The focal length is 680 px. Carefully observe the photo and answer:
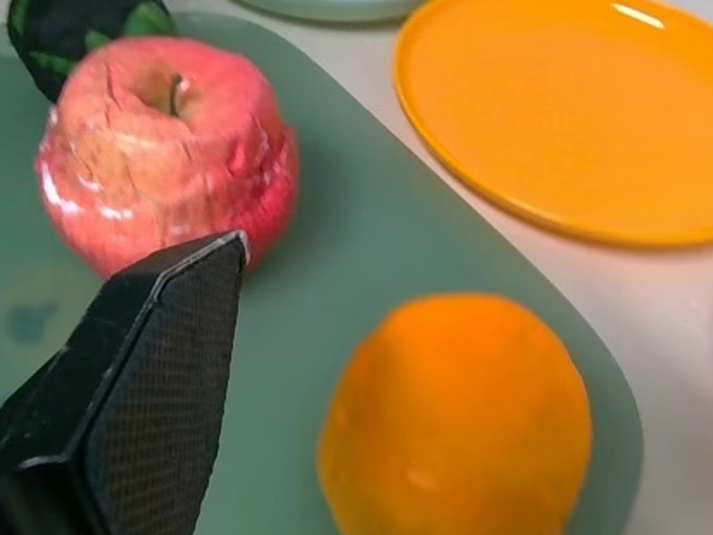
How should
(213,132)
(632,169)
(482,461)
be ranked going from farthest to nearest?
(632,169), (213,132), (482,461)

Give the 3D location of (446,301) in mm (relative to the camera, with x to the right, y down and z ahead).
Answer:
(24, 9, 178)

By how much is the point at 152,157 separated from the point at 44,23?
0.101 meters

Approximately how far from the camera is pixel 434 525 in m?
0.151

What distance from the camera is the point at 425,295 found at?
0.245 meters

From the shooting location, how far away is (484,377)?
0.162m

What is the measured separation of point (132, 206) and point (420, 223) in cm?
11.6

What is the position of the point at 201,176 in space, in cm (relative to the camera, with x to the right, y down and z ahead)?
(-4.2, -2.5, 19.0)

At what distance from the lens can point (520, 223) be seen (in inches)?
10.73

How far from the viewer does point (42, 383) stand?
6.6cm

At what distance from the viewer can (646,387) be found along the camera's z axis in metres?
0.228

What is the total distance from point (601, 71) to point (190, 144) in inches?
9.70

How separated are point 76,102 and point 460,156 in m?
0.157

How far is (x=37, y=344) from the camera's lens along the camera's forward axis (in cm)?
22.4

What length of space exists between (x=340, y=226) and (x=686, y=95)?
20.5cm

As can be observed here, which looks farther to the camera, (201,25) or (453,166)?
(201,25)

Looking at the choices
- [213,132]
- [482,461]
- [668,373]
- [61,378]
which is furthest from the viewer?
[668,373]

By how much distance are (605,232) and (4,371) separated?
213mm

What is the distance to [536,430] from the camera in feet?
0.511

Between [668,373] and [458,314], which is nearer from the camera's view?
[458,314]

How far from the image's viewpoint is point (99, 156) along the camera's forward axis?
192 mm

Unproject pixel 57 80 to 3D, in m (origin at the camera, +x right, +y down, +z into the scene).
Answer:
(-0.108, -0.069, 0.252)
